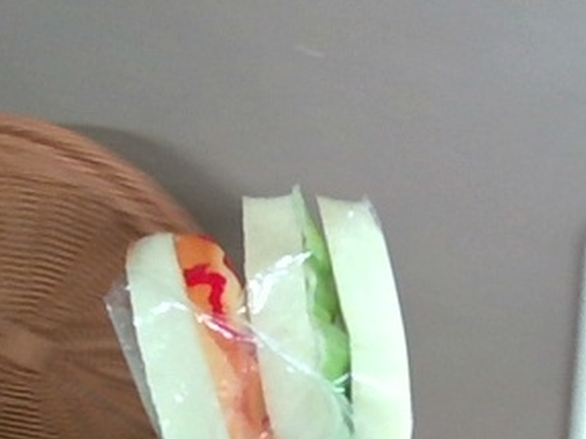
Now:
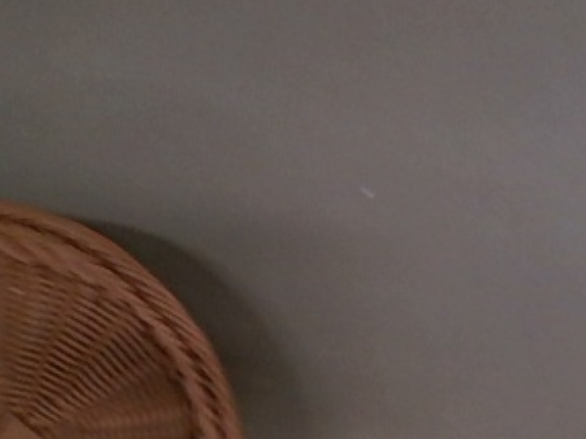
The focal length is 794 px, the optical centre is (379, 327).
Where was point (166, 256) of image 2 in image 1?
[132, 147]
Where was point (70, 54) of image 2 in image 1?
out of view
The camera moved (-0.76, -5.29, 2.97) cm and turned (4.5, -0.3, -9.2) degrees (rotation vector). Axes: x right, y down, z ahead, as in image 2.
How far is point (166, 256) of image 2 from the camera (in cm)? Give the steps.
In image 1: (132, 147)
Lens distortion: small
Corrected for the turn = (132, 147) rotated by (-4.5, 0.3, 9.2) degrees = (167, 176)
Parallax in y = 176 - 256 = -80 px
Pixels from centre = 176 - 327 = -151 px
Depth = (focal length * move down - pixels from centre * move ahead) / parallax = (794 * (-5.29) - (-151) * 2.97) / (-80) = (-4200.26 - (-448.47)) / (-80) = -3751.79 / (-80) = 46.9 cm
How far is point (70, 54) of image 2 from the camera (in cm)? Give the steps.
In image 1: out of view, so can't triangulate
Depth ≈ 44.5 cm
